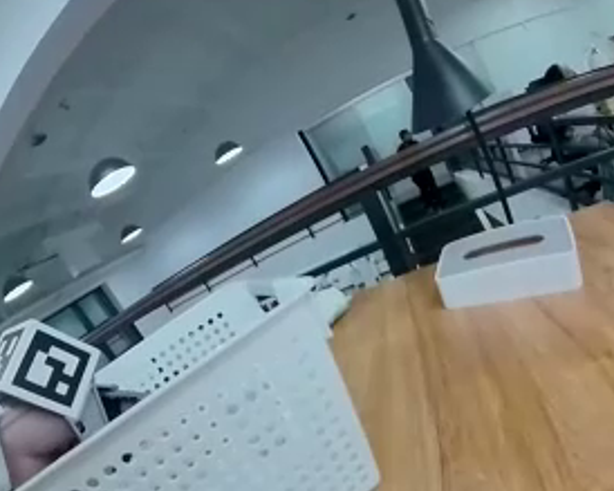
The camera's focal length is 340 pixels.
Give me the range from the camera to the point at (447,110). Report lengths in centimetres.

Around 50.2 cm.

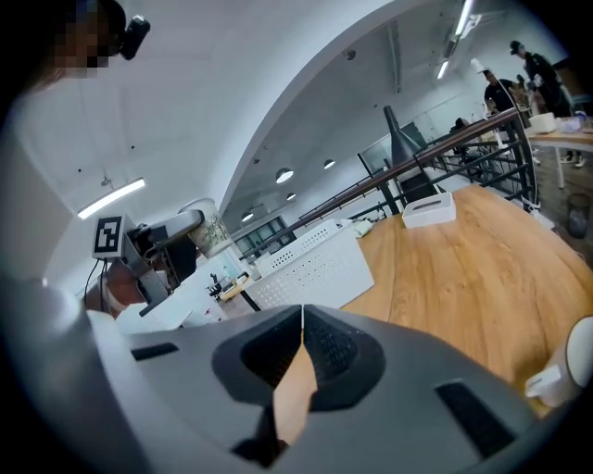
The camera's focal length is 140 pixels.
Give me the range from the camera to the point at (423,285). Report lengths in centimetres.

Around 26.5 cm.

